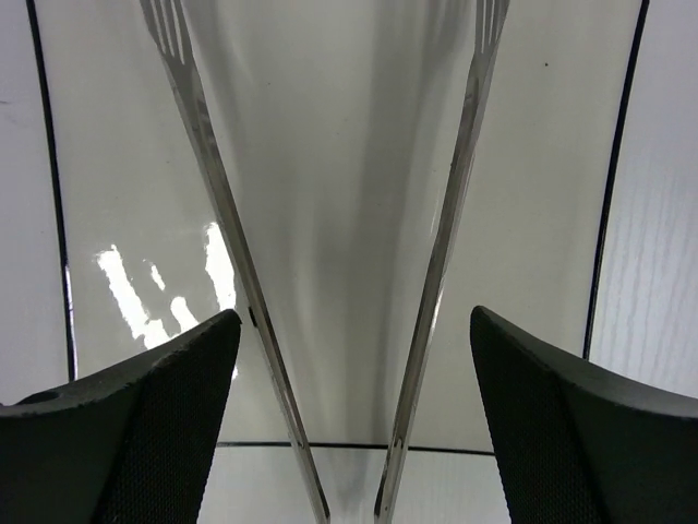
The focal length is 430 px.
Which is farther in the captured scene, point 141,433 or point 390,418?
point 390,418

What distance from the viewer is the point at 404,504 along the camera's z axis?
211mm

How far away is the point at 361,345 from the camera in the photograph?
0.186m

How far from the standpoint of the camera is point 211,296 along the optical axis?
0.179 m

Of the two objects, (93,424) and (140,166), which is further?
(140,166)

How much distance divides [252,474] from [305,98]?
173mm

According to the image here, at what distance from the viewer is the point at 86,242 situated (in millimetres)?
173

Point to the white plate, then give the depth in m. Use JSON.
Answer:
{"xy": [119, 164], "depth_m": 0.165}

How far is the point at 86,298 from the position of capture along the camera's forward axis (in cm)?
17.8

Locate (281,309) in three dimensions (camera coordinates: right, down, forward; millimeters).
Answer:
(-31, 19, 181)

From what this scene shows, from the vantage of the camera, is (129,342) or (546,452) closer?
(546,452)

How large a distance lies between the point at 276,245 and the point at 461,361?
0.095 metres

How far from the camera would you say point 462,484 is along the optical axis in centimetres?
20.9

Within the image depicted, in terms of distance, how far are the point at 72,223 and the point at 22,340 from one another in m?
0.063

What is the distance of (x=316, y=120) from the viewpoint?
0.164 m

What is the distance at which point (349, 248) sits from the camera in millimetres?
176

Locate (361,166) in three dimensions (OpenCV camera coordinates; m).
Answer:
(0.003, -0.038, 0.169)

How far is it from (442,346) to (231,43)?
0.482 ft
